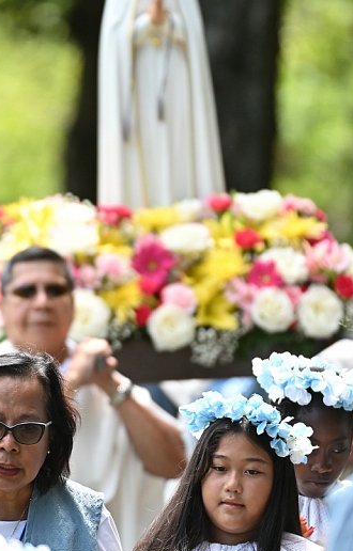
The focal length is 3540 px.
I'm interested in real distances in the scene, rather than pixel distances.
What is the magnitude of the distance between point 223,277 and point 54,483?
5.12 m

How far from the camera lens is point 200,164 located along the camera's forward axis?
1620 cm

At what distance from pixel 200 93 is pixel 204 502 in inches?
264

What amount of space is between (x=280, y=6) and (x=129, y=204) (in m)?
5.34

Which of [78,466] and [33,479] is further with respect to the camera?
[78,466]

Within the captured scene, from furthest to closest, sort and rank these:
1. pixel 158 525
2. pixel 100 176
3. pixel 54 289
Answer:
pixel 100 176 → pixel 54 289 → pixel 158 525

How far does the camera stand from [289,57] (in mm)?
42976

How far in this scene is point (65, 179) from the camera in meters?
28.7

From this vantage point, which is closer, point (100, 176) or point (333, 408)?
point (333, 408)

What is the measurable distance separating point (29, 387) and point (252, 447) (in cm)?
64

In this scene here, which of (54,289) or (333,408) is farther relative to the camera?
(54,289)

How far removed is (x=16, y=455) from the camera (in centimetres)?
957

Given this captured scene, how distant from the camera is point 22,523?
9766 millimetres

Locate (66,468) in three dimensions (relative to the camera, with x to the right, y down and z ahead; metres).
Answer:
(-0.31, 0.55, 10.01)

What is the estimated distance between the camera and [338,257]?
15.3 meters

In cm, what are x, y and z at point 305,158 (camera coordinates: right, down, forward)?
(156, -141, 4271)

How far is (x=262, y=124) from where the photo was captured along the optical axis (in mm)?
20482

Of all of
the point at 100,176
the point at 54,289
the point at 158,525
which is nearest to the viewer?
the point at 158,525

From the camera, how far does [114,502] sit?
563 inches

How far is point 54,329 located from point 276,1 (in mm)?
7249

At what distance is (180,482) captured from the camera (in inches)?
385

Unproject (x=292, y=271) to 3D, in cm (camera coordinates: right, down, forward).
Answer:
(49, -2, 1501)

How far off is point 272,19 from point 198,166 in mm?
4444
